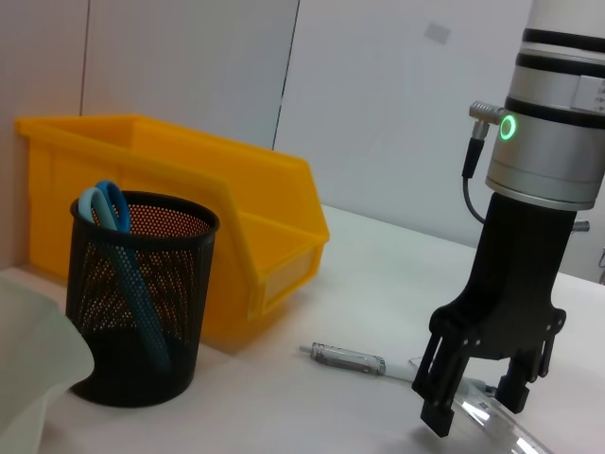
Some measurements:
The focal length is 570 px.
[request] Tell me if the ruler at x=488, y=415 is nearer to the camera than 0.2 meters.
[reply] no
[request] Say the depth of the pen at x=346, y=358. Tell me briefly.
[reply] The range from the camera to the pen at x=346, y=358 is 41.3 centimeters.
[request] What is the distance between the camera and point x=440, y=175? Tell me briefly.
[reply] Point x=440, y=175 has a depth from the camera of 79.4 centimeters.
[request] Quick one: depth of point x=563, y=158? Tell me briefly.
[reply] The camera sees point x=563, y=158 at a depth of 27.1 centimeters.
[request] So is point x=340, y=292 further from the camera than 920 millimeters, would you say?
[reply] no
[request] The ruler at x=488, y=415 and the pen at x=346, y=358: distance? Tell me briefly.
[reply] The estimated distance from the pen at x=346, y=358 to the ruler at x=488, y=415 is 10.0 centimeters.
